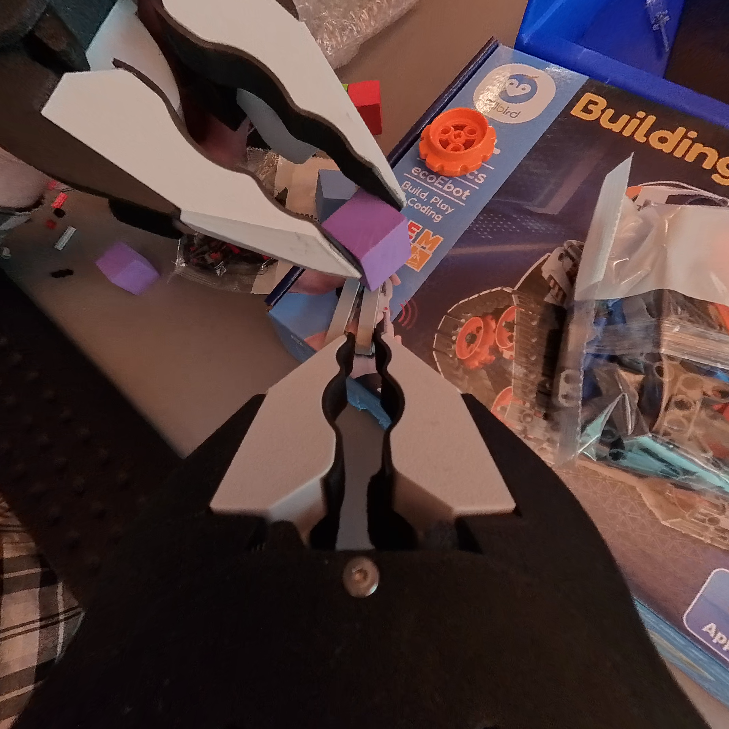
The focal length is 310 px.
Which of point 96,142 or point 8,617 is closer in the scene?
point 96,142

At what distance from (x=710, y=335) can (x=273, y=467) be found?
0.147 meters

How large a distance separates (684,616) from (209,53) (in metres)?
0.255

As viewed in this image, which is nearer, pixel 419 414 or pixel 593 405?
pixel 419 414

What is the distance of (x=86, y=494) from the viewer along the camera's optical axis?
19.7 centimetres

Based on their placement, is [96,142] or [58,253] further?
[58,253]

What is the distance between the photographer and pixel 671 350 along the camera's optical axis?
10.4 cm

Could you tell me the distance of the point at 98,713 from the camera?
1.45 inches

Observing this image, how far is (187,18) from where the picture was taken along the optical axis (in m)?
0.091

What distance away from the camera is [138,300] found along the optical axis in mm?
251

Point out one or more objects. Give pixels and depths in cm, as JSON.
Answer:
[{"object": "small parts bag", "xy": [221, 252], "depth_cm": 24.4}, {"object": "blue cube", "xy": [331, 193], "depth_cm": 21.5}, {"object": "light purple cube", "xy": [126, 268], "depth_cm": 22.9}, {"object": "red cube", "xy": [366, 102], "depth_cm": 23.6}]

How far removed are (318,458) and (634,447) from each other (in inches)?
4.54

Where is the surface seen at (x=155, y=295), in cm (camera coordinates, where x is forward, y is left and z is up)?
(25.0, 17.1, 5.6)

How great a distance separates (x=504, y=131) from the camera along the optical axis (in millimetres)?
175

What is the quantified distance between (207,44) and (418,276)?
0.374 ft

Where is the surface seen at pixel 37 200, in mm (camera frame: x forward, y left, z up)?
(204, 218, 109)

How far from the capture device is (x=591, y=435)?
0.376ft

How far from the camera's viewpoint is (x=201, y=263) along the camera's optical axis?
24.4cm
